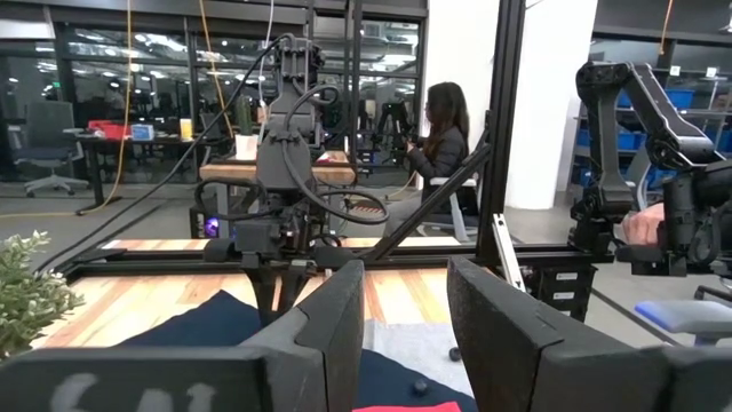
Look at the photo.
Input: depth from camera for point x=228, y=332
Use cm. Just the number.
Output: 46.7
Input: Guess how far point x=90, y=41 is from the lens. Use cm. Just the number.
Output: 365.5
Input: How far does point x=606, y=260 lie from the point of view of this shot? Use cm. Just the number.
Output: 76.4
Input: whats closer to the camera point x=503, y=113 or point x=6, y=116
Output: point x=503, y=113
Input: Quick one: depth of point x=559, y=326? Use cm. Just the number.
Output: 6.4
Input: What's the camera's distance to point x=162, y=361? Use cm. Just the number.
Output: 3.5
